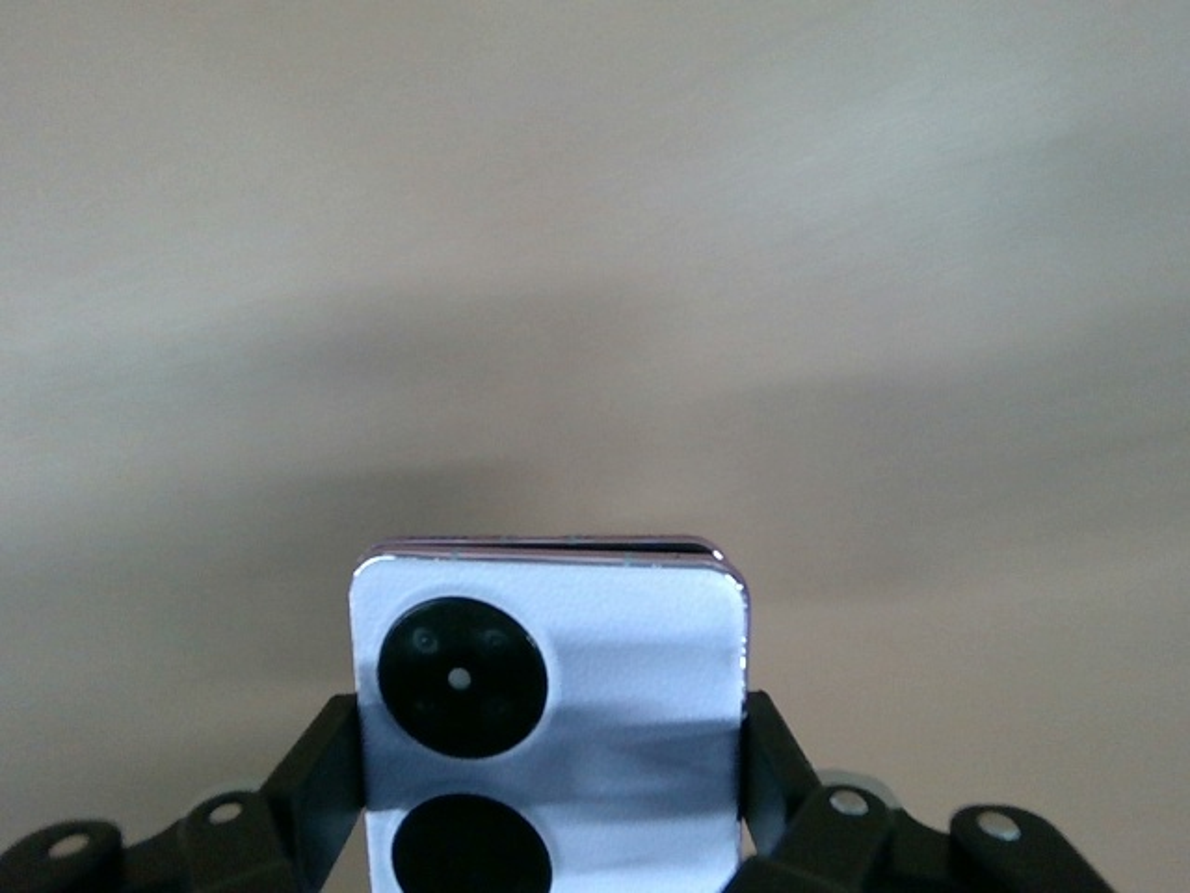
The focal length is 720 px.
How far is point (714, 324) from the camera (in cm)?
26.7
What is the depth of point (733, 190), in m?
0.25
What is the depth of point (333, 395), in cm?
27.9
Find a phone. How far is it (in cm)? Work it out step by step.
Pixel: (551, 687)
Edges: (361, 715), (740, 715)
Size in pixels = 740 - 361 = 379 px
Actual size ≈ 7.0 cm
Depth = focal length · actual size / size in pixels = 720 · 7.0 / 379 = 13.3 cm
